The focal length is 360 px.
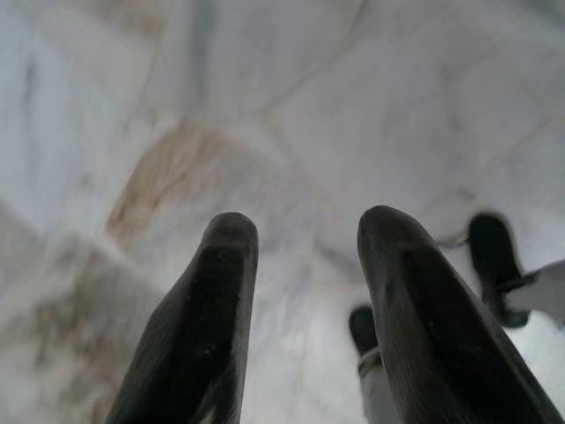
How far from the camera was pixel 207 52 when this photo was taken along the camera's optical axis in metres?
0.66

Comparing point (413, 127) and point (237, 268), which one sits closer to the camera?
point (237, 268)

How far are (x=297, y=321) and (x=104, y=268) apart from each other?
384 millimetres

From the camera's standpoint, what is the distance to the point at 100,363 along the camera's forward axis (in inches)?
27.29

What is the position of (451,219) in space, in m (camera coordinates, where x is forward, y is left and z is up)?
(0.612, -0.283, -0.013)

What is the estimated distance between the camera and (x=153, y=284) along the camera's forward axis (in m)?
0.68

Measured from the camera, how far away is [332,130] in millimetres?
634

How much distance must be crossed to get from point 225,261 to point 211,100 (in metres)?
0.64

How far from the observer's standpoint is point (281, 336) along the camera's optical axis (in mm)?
647

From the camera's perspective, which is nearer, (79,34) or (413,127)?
(413,127)

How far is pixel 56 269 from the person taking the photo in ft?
2.31

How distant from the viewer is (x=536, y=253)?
0.60 m

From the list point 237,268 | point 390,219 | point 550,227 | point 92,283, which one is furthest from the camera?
point 92,283

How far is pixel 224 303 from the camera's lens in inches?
2.38

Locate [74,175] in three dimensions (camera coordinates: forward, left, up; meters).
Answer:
(0.698, 0.414, 0.072)

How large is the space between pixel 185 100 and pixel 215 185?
171 millimetres

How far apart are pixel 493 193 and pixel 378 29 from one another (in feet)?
1.13

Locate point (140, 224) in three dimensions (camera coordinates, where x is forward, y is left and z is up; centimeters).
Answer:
(68.0, 27.6, -2.4)

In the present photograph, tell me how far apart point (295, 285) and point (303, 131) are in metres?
0.28

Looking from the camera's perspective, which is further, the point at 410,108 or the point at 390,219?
the point at 410,108

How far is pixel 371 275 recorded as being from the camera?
85 millimetres

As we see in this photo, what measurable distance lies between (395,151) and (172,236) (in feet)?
1.43

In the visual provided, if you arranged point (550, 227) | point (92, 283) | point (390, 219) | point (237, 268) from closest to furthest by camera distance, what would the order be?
point (237, 268) < point (390, 219) < point (550, 227) < point (92, 283)
